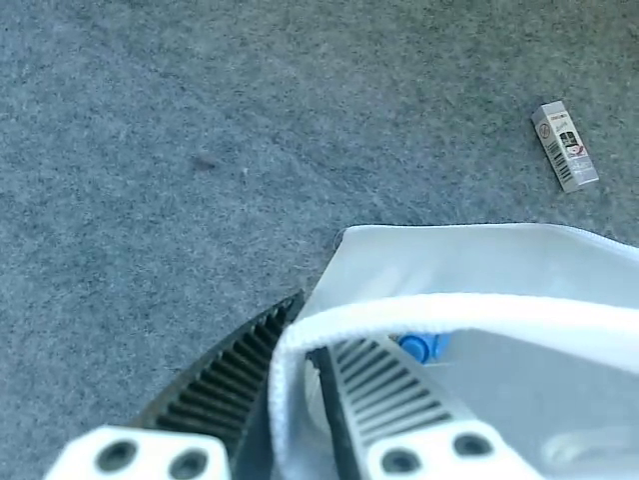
Prompt: What's the real length of the small box, longest dimension? A rough figure will do.
Response: Around 6 centimeters.

Prompt: Give me the range from the camera to the small box. A rough figure will do.
Response: Around 29 centimeters.

